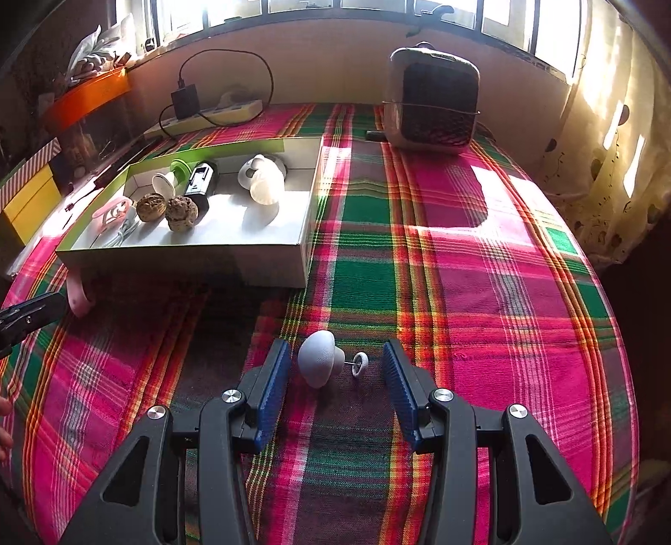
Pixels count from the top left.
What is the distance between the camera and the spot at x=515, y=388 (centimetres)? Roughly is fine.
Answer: 11 cm
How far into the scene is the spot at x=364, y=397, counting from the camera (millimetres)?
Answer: 111 mm
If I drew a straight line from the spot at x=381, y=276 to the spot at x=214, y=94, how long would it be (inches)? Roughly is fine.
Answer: 23 in
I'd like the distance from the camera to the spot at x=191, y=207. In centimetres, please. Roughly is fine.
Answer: 18 cm
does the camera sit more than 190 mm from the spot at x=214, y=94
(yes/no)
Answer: yes
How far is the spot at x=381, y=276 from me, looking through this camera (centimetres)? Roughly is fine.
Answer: 16 cm
